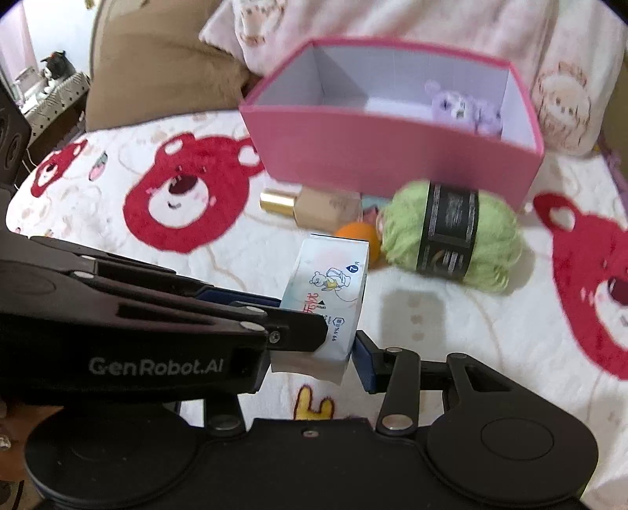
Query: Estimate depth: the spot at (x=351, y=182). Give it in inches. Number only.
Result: 11.7
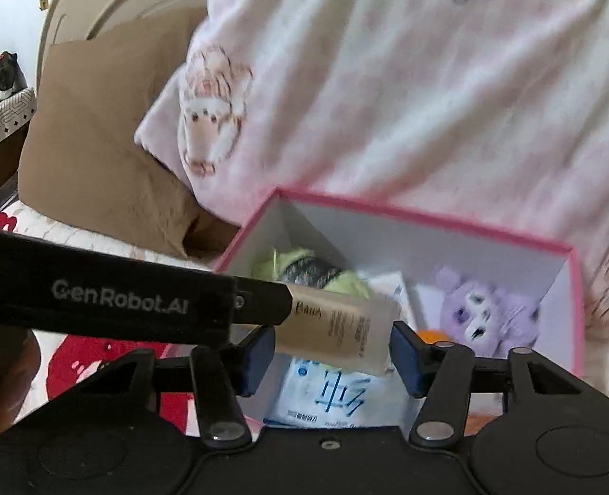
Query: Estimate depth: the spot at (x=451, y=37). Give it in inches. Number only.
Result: 9.1
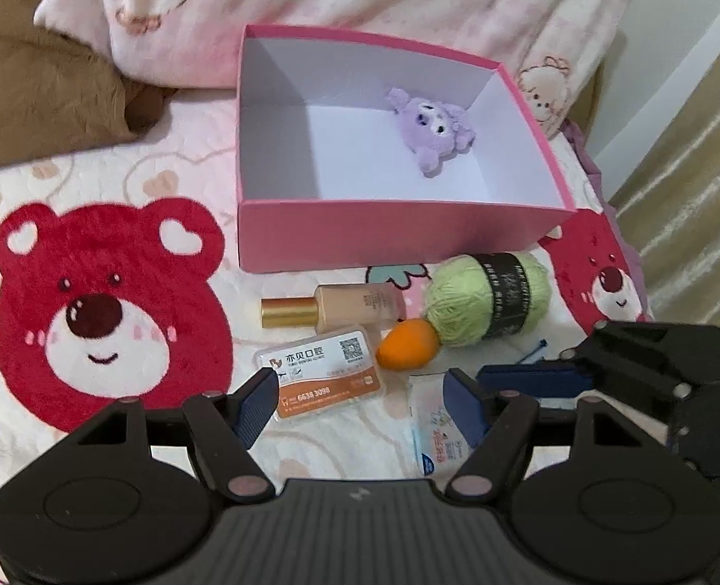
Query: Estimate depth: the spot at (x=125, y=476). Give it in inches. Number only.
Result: 2.2
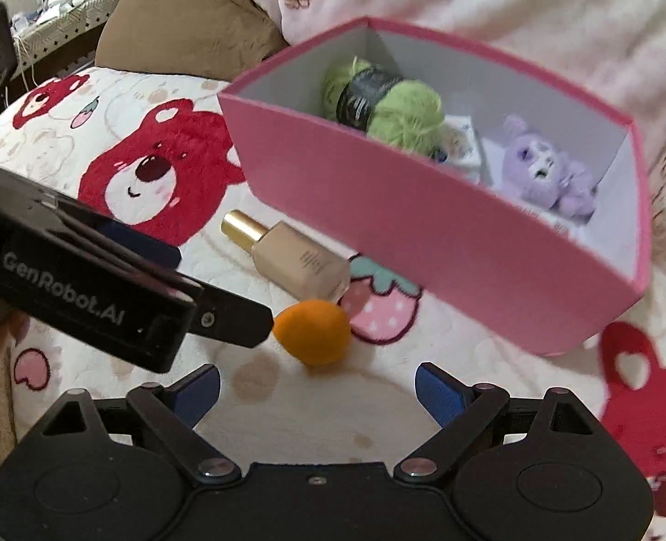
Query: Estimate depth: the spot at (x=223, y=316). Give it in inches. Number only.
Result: 4.5
